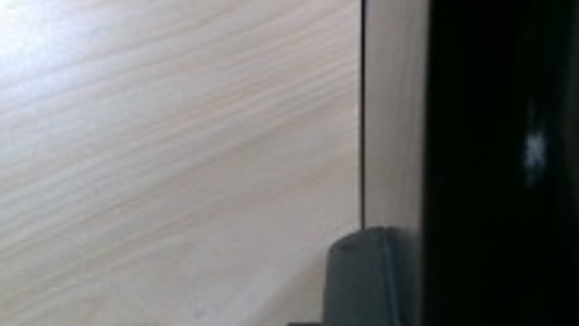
real distance point 305,286 to point 289,250: 1.7 centimeters
distance from point 215,91 to point 308,46: 6.0 centimeters
point 36,94/point 308,46 closer to camera: Point 36,94
est. distance point 36,94 to point 49,46: 3.3 centimeters
camera range to point 305,286: 25.5 centimeters
point 49,46 distance to camera: 33.1 centimeters
